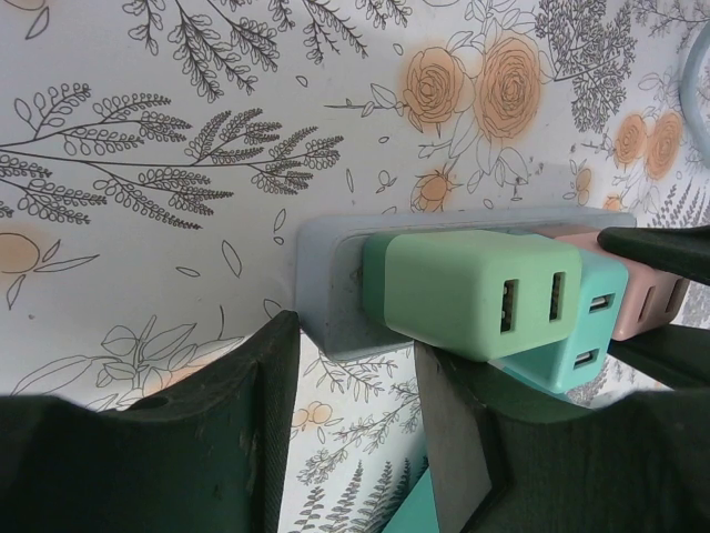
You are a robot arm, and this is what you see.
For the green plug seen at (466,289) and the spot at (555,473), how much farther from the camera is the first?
4.6 centimetres
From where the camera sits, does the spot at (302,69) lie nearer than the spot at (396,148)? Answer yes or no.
yes
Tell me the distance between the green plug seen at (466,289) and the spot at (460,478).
3.8 centimetres
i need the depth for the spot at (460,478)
8.0 centimetres
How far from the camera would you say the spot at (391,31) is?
14.3 centimetres
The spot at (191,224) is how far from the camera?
12.8 centimetres
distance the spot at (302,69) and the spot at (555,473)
12.4 centimetres
